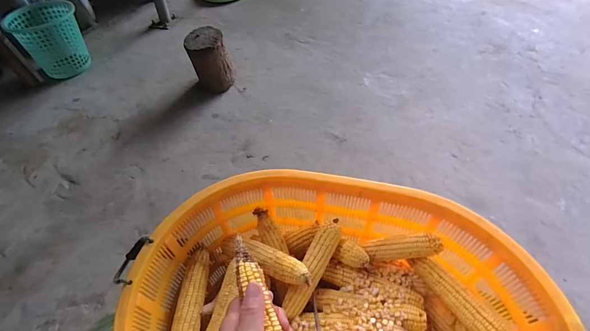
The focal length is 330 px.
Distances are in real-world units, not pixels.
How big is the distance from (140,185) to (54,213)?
268mm

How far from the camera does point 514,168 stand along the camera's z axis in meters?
1.07

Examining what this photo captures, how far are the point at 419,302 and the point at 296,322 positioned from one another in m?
0.23

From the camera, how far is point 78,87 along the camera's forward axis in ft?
4.59

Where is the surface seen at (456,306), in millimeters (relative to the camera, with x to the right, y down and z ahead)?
(274, 241, 578)

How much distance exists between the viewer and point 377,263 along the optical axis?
0.68m

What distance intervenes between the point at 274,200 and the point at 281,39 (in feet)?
3.97

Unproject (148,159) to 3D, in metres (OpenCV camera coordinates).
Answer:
(-0.512, -0.022, 1.098)

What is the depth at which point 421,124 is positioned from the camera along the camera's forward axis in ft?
3.94

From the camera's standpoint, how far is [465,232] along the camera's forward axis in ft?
1.94

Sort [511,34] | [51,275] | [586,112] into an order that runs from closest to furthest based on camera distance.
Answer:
[51,275]
[586,112]
[511,34]

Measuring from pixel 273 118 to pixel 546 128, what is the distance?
955mm

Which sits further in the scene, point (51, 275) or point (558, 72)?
point (558, 72)

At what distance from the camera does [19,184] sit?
1.02m

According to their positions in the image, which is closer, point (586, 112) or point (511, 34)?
point (586, 112)

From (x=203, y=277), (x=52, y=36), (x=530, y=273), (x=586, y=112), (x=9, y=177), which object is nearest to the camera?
(x=530, y=273)

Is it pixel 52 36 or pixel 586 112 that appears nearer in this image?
pixel 586 112

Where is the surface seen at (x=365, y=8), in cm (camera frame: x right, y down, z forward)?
(39.0, -88.7, 186.0)

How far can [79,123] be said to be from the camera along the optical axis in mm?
1217

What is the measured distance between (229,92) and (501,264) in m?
1.09

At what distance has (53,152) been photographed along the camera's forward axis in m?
1.13

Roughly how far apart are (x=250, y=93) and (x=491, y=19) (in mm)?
1295

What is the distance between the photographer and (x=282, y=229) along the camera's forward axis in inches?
29.05
